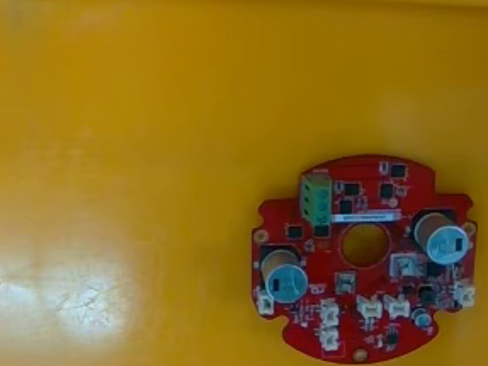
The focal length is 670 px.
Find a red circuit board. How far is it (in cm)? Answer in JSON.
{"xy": [337, 314], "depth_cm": 27.2}
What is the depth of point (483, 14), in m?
0.241
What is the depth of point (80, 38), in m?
0.242
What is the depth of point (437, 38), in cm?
24.4
